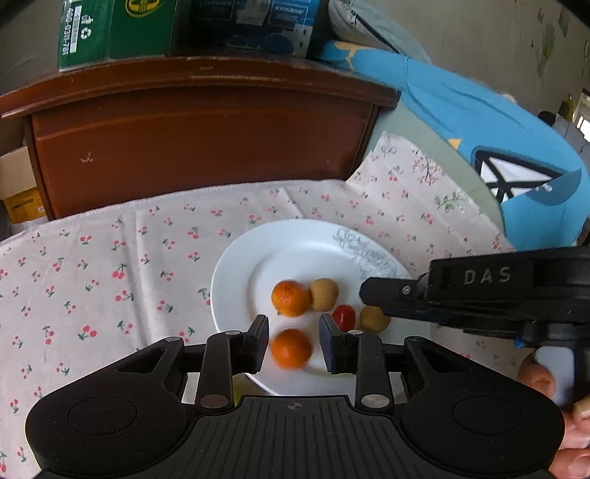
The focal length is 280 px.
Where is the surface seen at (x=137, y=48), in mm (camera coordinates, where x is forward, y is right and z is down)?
(161, -140, -182)

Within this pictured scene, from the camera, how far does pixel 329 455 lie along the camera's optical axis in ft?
0.138

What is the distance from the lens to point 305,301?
8.53 inches

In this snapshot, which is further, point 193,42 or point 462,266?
point 193,42

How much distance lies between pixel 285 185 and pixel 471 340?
0.302 m

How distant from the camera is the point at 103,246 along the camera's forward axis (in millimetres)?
230

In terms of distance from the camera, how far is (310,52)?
426 millimetres

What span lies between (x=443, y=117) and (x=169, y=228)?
1.162ft

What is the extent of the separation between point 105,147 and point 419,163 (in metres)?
0.379

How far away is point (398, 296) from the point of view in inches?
5.75

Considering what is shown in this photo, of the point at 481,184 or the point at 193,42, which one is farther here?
the point at 193,42

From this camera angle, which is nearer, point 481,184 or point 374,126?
point 481,184

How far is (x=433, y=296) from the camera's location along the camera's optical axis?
0.345 feet

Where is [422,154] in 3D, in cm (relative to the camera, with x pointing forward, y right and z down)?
(32.2, 16.9, -13.5)

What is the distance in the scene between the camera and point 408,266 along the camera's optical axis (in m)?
0.317

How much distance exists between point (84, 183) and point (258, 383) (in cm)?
27.4

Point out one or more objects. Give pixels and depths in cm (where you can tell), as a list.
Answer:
- red tomato (343, 317)
- white plate (280, 253): 27.4 cm
- brown wooden cabinet (198, 136): 26.9 cm
- cherry-print cloth (91, 266): 21.2 cm
- blue cushion (480, 139): 24.9 cm

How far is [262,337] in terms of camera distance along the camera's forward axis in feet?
0.395
